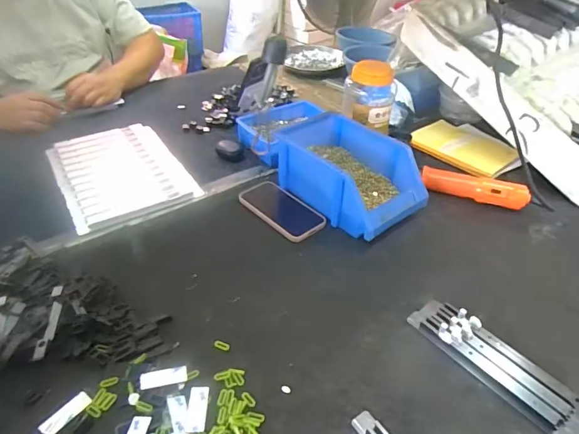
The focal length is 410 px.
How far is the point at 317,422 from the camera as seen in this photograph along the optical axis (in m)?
0.434

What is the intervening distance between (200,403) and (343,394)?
0.160 meters

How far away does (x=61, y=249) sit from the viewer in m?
0.632

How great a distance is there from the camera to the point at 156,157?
0.846 meters

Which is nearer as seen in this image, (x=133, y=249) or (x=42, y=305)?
(x=42, y=305)

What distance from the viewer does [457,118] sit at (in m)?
0.996

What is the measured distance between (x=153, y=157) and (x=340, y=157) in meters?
0.387

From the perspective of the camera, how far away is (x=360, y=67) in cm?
82.2

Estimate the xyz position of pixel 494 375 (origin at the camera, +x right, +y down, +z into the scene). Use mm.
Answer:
(238, 184, 473)

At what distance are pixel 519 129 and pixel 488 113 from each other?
0.254 feet

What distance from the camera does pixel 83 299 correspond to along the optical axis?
537 millimetres

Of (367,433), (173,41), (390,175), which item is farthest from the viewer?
(173,41)

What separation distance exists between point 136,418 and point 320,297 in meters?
0.267

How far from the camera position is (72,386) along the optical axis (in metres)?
0.455

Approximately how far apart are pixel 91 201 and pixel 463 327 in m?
0.629

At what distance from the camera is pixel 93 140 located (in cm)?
88.5

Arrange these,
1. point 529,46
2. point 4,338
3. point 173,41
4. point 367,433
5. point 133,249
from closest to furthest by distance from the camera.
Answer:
point 367,433
point 4,338
point 133,249
point 529,46
point 173,41

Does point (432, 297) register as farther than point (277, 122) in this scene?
No

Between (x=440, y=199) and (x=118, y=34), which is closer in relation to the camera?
(x=440, y=199)

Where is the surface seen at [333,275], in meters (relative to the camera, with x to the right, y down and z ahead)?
(0.065, 0.085, 0.596)

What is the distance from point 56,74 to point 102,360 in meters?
0.912

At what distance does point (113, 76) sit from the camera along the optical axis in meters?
0.958

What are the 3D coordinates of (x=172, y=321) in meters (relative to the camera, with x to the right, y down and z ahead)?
(-0.154, 0.136, 0.531)
